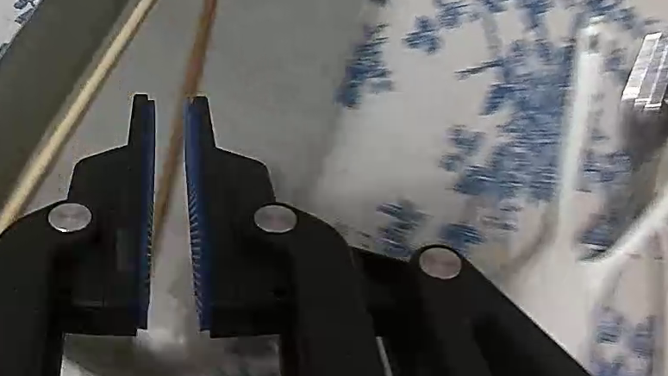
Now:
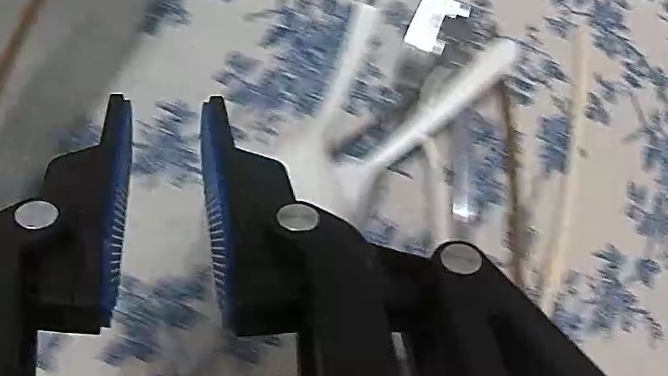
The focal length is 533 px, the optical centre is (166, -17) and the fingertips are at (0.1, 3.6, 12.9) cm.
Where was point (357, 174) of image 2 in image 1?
[597, 272]
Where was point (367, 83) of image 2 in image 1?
[594, 150]
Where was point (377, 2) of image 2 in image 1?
[598, 46]
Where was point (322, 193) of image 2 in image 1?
[564, 297]
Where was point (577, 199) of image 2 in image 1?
out of view
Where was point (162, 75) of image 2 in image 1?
[374, 164]
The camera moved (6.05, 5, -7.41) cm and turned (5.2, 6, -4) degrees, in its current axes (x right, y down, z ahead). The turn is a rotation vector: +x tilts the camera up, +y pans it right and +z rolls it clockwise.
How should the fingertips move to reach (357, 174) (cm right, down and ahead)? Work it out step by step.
Same point in image 1: (597, 272)
Lens distortion: too large to triangulate
Depth ~ 20.4 cm
Right of the camera ~ 8.0 cm
Down from the camera ~ 8.1 cm
Offset = (right, down, depth) - fingertips = (8.0, 8.1, 20.4) - (0.1, 3.6, 12.9) = (7.9, 4.5, 7.5) cm
Between the fingers? no
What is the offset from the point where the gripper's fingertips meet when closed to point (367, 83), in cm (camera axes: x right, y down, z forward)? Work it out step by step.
Same point in image 1: (594, 150)
Lens distortion: too large to triangulate
Depth ~ 25.0 cm
Right of the camera ~ 10.1 cm
Down from the camera ~ 5.0 cm
Offset = (right, down, depth) - fingertips = (10.1, 5.0, 25.0) - (0.1, 3.6, 12.9) = (10.0, 1.4, 12.1) cm
Between the fingers? no
